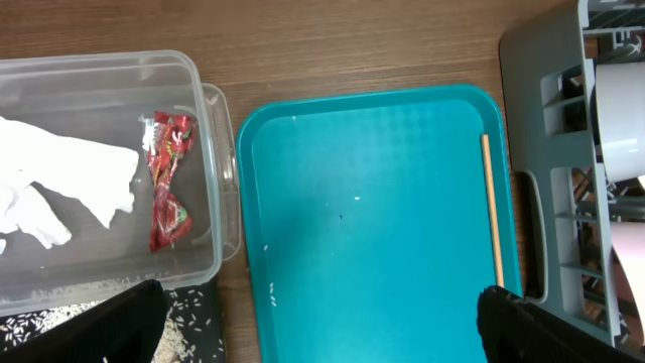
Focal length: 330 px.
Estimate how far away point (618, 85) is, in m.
0.287
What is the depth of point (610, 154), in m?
0.287
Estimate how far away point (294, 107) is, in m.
0.353
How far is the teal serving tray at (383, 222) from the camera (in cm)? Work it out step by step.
Actual size ≈ 30.5 cm
Edge pixels: (247, 246), (513, 218)
Size in pixels = sqrt((513 - 247)^2 + (246 - 218)^2) = 267 px
Depth = focal length * actual size / size in pixels = 330 * 30.5 / 267 = 37.7 cm
